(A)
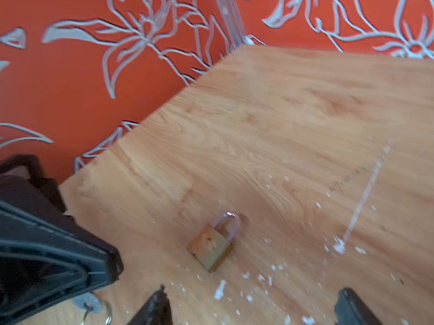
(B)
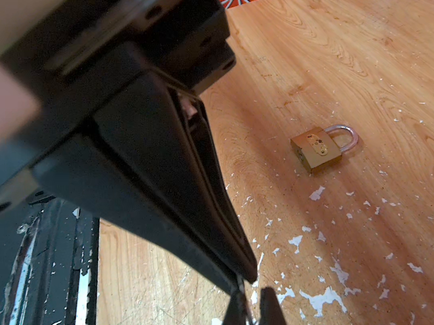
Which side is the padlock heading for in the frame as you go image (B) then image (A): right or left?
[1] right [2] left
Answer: [2]
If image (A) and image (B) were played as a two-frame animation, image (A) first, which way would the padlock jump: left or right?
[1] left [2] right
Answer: [2]
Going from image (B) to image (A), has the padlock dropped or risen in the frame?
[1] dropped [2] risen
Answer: [1]
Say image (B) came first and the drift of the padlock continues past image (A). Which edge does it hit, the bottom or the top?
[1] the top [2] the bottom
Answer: [2]
